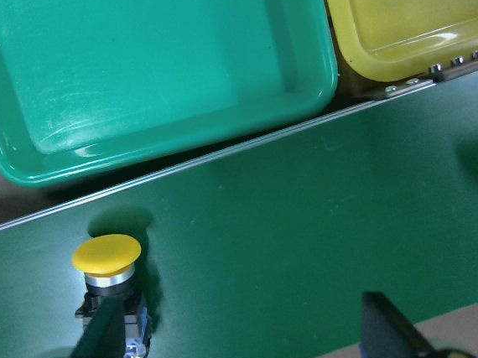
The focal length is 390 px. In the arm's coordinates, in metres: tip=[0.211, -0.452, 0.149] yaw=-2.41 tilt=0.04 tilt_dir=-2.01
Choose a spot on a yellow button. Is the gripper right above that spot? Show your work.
Yellow button: at (107, 254)
Spot straight below the gripper: (226, 241)
Error right in the image ≈ -0.070 m
Error up in the image ≈ 0.000 m
Image right, in the arm's axes = (cos(yaw), sin(yaw)) = (cos(-2.41), sin(-2.41)) = (-0.744, -0.668)
Image up, in the arm's axes = (-sin(yaw), cos(yaw)) = (0.668, -0.744)
Move = error right * image right + error up * image up = -0.070 * (-0.744, -0.668) + 0.000 * (0.668, -0.744) = (0.052, 0.047) m
Goal = tip + move = (0.211, -0.452) + (0.052, 0.047) = (0.263, -0.405) m
Length of the move = sqrt(0.052^2 + 0.047^2) = 0.070 m
Lined up (within 0.02 m)? 0.070 >= 0.02, so no
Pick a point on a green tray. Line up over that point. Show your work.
Green tray: at (101, 66)
Spot straight below the gripper: (226, 241)
Error right in the image ≈ -0.088 m
Error up in the image ≈ 0.118 m
Image right, in the arm's axes = (cos(yaw), sin(yaw)) = (cos(-2.41), sin(-2.41)) = (-0.744, -0.668)
Image up, in the arm's axes = (-sin(yaw), cos(yaw)) = (0.668, -0.744)
Move = error right * image right + error up * image up = -0.088 * (-0.744, -0.668) + 0.118 * (0.668, -0.744) = (0.144, -0.029) m
Goal = tip + move = (0.211, -0.452) + (0.144, -0.029) = (0.355, -0.481) m
Length of the move = sqrt(0.144^2 + (-0.029)^2) = 0.147 m
Lined up to begin with (within 0.02 m)? 0.147 >= 0.02, so no
